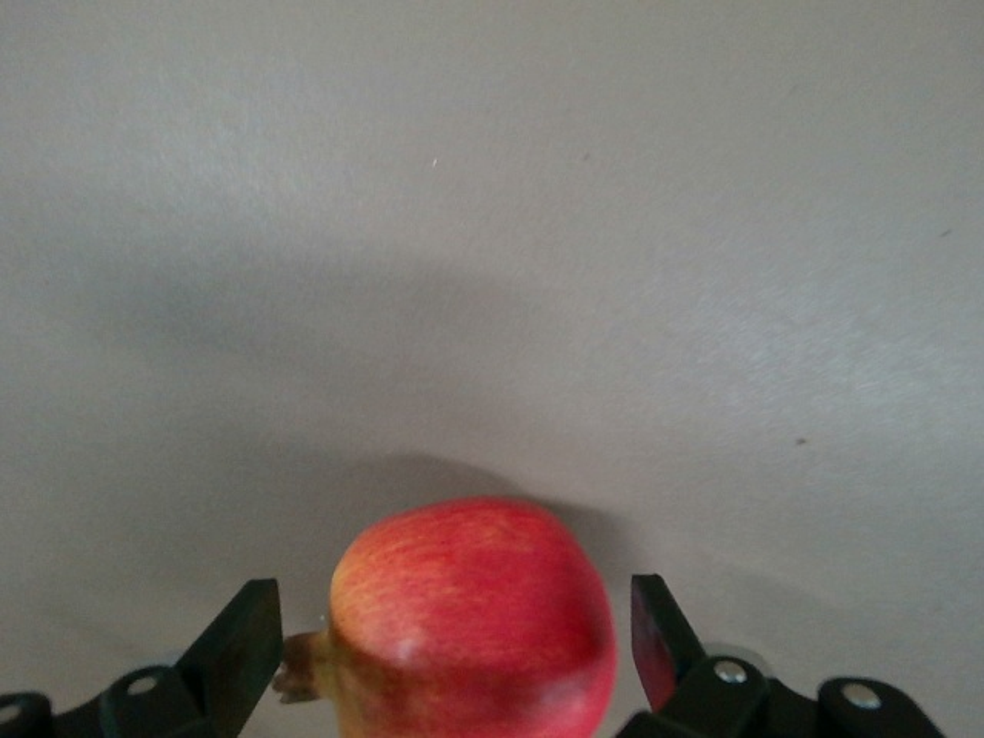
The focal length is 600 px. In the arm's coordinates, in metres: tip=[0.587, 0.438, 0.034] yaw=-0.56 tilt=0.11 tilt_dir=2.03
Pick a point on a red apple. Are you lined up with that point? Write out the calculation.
Red apple: pixel (469, 615)
Spot straight below the gripper: (456, 587)
Error right in the image ≈ 0.007 m
Error up in the image ≈ 0.007 m, after correcting for the viewing angle (in raw pixels, the point is below the landing spot)
Image right, in the arm's axes = (cos(yaw), sin(yaw)) = (cos(-0.56), sin(-0.56)) = (0.847, -0.531)
Image up, in the arm's axes = (-sin(yaw), cos(yaw)) = (0.531, 0.847)
Move = error right × image right + error up × image up = 0.007 × (0.847, -0.531) + 0.007 × (0.531, 0.847) = (0.010, 0.002) m
Target = tip + move = (0.587, 0.438) + (0.010, 0.002) = (0.597, 0.440) m
Distance to move = √(0.010² + 0.002²) = 0.010 m
Lined up (within 0.02 m)? 0.010 < 0.02, so yes
